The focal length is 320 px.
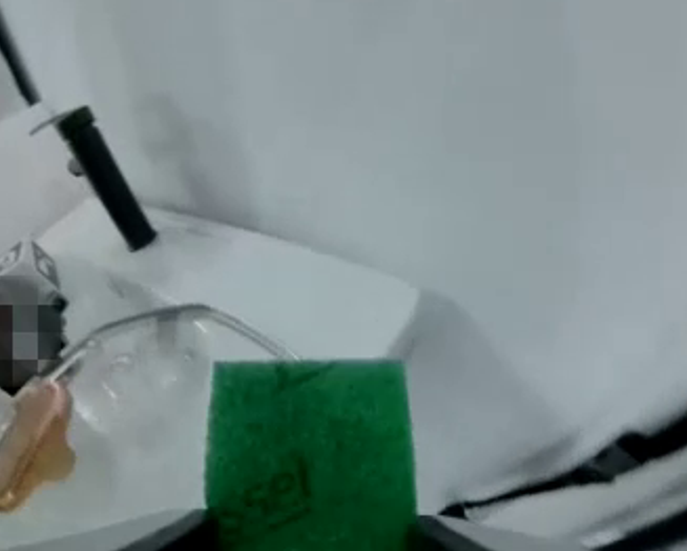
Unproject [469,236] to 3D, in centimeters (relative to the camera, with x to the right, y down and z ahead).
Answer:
(8.4, -2.8, 21.0)

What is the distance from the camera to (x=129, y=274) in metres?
0.339

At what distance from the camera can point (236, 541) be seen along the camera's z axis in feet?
0.241

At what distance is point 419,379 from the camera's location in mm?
314

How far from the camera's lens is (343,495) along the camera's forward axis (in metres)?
0.084

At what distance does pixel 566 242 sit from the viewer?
6.74 inches

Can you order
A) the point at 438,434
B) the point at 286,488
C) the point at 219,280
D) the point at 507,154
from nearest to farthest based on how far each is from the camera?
the point at 286,488 < the point at 507,154 < the point at 219,280 < the point at 438,434

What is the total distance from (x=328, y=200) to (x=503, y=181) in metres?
0.137

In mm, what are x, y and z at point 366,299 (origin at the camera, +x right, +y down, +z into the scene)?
(18, 18, 245)

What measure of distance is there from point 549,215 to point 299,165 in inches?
7.41

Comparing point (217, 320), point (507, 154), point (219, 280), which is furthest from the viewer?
point (219, 280)

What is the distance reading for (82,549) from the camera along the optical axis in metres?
0.043

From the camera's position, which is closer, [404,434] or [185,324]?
[404,434]

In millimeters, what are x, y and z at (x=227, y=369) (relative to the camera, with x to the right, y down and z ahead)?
(-40, 31, 100)

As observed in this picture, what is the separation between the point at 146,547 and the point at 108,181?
0.394m

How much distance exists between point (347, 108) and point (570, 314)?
199mm

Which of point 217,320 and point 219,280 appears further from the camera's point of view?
point 219,280

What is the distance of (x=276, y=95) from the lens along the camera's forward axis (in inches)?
9.38

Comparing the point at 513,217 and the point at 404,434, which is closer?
the point at 404,434

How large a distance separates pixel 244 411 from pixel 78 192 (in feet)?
2.573

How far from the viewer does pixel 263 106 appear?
251mm

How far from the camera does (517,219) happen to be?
184 millimetres

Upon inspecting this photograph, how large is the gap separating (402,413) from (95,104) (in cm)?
59.9
